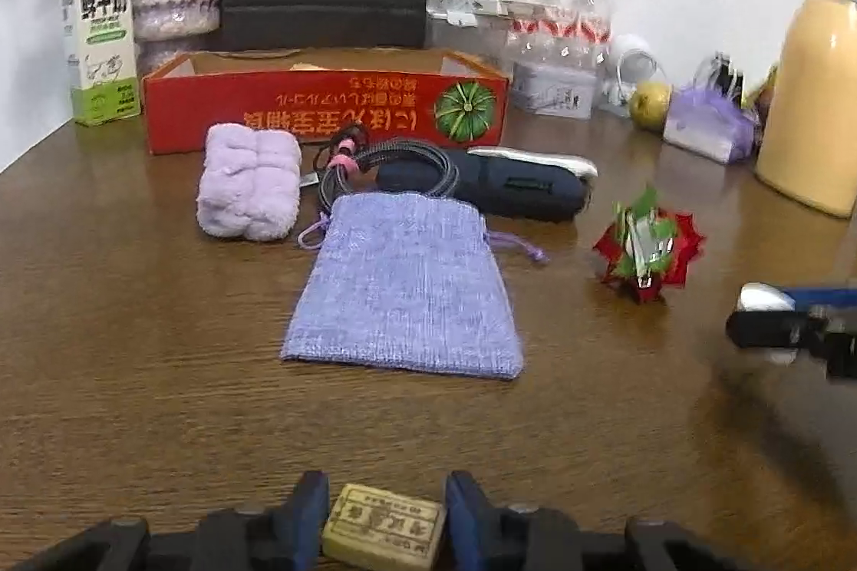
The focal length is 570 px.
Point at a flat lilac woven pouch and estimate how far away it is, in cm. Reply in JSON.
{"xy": [407, 286], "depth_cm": 27.2}
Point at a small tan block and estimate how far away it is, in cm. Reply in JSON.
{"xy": [384, 529], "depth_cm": 14.4}
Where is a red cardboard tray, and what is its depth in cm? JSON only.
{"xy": [315, 102], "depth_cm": 46.2}
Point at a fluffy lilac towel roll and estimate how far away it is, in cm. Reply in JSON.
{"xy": [250, 190], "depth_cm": 30.0}
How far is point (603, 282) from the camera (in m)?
0.30
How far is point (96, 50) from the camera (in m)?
0.54
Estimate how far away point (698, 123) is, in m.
0.61
